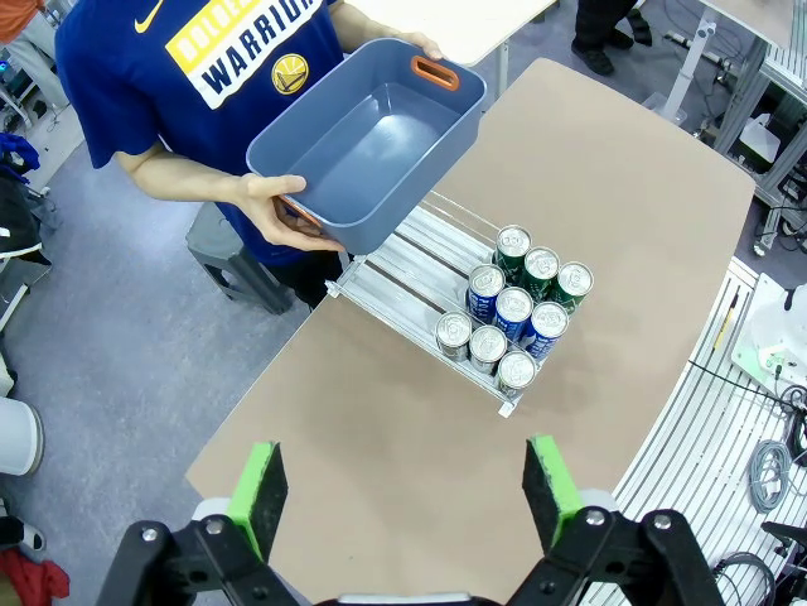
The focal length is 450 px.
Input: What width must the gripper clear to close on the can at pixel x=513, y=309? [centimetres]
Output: 4.5 cm
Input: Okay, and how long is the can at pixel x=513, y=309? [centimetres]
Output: 6.9 cm
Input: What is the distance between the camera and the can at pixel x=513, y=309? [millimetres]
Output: 609 mm
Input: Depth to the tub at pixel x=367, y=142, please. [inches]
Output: 24.5 in
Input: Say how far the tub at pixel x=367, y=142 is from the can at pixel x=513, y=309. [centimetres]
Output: 31.5 cm
